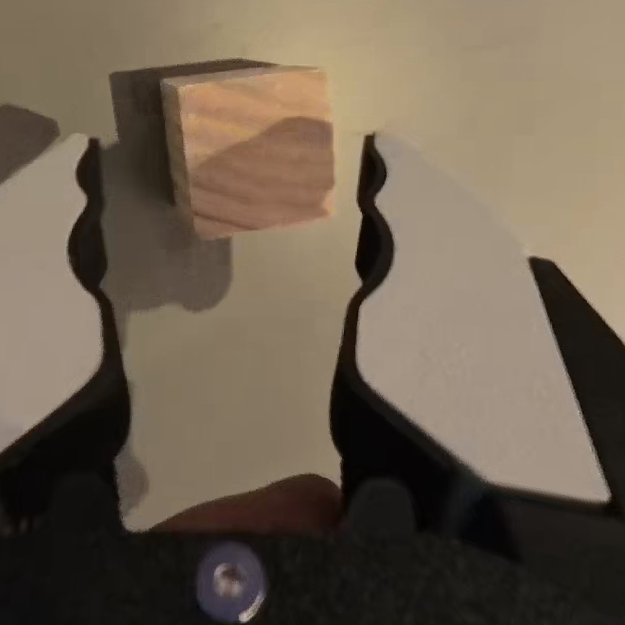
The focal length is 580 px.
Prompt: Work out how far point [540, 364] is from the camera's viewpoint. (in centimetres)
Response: about 8.1 cm

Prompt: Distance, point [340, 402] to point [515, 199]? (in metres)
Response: about 0.165 m

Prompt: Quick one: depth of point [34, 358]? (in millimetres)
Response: about 73 mm

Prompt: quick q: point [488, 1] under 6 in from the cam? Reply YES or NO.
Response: NO

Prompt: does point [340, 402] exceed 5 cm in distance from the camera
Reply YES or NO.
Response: YES

